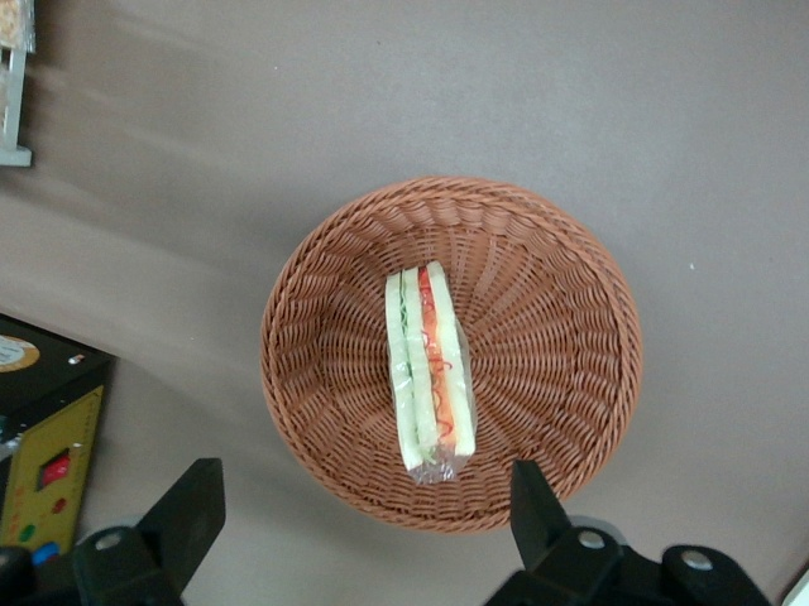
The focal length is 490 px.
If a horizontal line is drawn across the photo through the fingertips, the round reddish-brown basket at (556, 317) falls above it.
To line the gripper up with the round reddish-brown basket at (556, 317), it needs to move 0.14 metres right.
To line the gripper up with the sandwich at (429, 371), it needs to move 0.03 metres right.
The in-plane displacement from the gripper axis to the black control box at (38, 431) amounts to 0.27 metres left and 0.08 metres down.
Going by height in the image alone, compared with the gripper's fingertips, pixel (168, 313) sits higher.
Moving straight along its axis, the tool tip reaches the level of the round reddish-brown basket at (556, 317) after 0.24 metres.
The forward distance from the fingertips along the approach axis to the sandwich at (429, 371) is 0.17 metres.
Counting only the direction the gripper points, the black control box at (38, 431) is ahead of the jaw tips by 0.20 metres.
